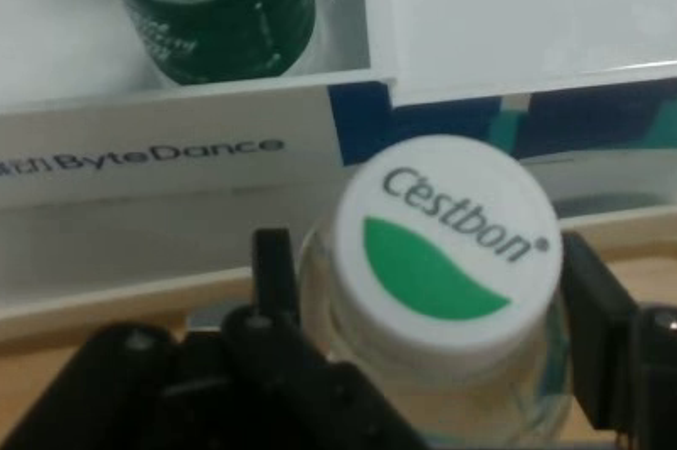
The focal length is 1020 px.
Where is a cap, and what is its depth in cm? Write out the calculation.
Position in the image: (445, 249)
Edges: (387, 359), (500, 153)
Size in pixels = sqrt((500 - 387)^2 + (359 - 153)^2) = 235 px
Actual size: about 3.7 cm
Distance = focal length * actual size / size in pixels = 1020 * 3.7 / 235 = 16.1 cm
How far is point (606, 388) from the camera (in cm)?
14.8
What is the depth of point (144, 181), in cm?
35.2
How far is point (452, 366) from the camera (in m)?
0.146
